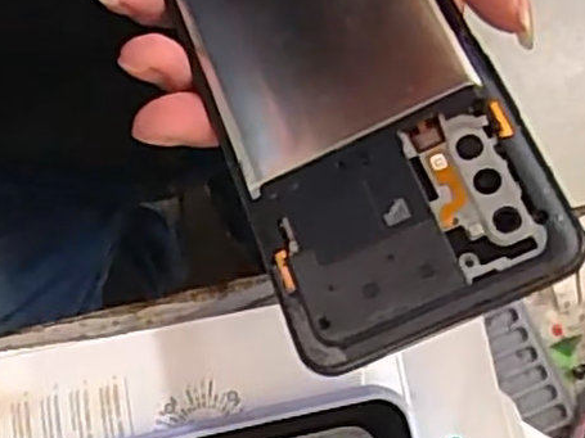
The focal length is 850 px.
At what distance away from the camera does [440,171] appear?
218mm

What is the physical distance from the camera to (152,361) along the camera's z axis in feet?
0.878

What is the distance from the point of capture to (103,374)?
10.52 inches

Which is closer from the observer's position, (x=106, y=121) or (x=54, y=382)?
(x=54, y=382)

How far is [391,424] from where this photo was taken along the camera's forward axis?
0.251 m

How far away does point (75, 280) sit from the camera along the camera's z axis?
1.834 feet

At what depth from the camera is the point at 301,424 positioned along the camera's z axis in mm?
256

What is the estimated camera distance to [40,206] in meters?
0.528

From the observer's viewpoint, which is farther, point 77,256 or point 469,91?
point 77,256

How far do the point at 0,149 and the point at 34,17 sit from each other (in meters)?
0.107

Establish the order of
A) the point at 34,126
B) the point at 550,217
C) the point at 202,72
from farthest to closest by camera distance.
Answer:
the point at 34,126
the point at 202,72
the point at 550,217

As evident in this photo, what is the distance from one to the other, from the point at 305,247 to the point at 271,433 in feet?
0.217

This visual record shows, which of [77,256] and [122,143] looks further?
[77,256]

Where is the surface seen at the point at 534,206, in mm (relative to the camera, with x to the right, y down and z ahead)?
(59, -3, 210)

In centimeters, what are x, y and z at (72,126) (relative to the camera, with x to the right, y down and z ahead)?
(-12.1, -5.1, 45.9)

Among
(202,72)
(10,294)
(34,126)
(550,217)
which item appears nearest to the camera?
(550,217)

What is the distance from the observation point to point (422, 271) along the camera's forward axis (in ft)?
0.690

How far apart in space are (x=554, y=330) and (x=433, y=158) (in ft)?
0.338

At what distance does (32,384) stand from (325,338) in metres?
0.106

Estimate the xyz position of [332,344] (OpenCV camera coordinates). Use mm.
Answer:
(10, 31, 213)

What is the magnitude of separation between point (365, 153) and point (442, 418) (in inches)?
3.55

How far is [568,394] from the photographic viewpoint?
281 mm

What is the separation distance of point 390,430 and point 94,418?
0.090 meters
